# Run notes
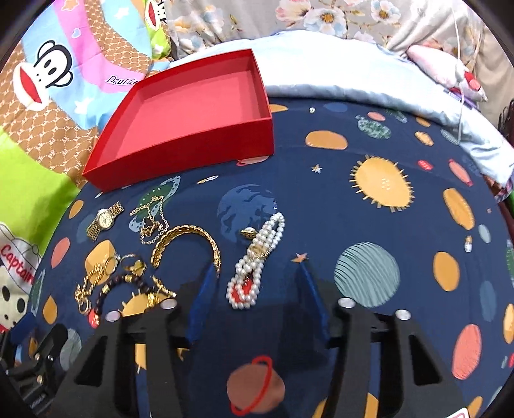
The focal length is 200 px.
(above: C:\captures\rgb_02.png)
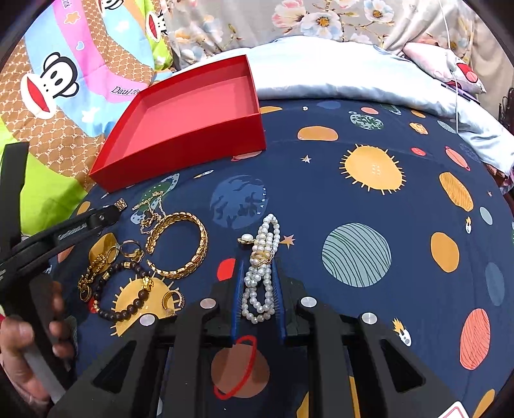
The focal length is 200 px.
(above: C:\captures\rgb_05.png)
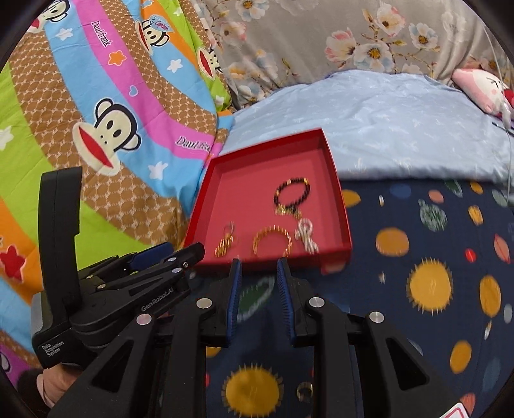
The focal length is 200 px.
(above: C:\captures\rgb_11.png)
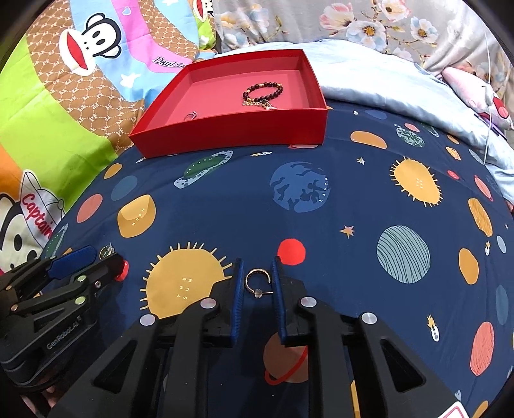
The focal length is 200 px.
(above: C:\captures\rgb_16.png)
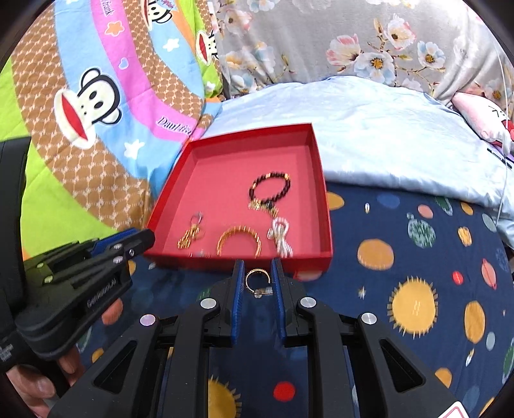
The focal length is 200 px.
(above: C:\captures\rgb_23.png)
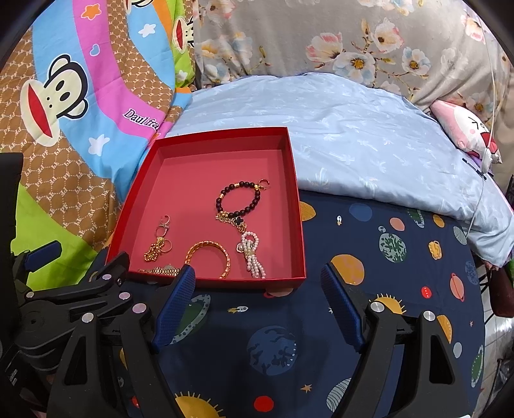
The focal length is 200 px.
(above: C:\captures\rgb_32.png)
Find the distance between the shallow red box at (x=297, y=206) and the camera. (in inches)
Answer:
9.1
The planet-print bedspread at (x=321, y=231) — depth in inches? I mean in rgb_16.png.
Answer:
5.5
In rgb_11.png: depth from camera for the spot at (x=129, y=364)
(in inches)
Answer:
1.6
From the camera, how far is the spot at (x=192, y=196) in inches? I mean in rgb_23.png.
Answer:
13.2
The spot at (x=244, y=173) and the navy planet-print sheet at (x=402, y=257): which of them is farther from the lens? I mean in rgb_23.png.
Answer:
spot at (x=244, y=173)
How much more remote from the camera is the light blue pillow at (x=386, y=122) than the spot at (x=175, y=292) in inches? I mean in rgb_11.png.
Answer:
11.0
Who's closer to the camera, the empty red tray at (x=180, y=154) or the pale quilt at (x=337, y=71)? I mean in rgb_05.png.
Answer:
empty red tray
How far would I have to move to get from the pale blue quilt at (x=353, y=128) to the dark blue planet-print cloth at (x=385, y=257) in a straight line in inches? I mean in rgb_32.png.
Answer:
14.5
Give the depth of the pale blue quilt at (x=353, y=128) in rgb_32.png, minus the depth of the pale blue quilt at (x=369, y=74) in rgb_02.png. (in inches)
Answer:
4.7
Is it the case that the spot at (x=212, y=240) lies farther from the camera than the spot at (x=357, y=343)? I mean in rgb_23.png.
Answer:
Yes.
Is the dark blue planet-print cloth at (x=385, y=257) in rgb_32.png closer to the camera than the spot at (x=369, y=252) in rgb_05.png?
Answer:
No.
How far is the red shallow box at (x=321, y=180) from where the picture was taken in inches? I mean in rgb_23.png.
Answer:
9.5
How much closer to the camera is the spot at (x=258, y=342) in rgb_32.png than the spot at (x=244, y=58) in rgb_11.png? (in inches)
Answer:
25.5
